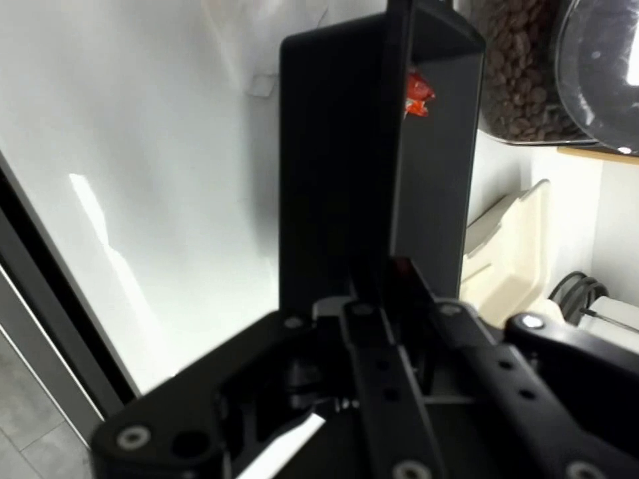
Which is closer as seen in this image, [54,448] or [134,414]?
[134,414]

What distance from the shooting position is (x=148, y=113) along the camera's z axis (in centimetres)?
22.7

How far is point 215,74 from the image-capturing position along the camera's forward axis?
24.5 cm

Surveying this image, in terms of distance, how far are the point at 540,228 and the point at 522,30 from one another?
0.266 m

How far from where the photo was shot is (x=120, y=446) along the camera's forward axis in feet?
0.260

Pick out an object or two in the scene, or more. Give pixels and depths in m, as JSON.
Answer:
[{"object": "tray", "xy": [338, 166], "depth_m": 0.172}]

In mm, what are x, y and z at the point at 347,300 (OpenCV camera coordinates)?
(8, 18, 144)

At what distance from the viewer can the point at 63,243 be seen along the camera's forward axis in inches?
8.64

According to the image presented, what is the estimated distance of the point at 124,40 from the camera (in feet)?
0.690

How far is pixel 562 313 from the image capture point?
0.657m

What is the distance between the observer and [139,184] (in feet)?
0.771

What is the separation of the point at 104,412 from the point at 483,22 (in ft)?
1.159

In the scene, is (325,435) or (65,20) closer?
(325,435)

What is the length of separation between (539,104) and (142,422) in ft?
0.989

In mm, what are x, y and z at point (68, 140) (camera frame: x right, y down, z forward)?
(-110, -43, 207)

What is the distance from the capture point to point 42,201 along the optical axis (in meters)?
0.207

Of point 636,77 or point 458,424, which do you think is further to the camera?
point 636,77

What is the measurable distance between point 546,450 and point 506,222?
42.7cm
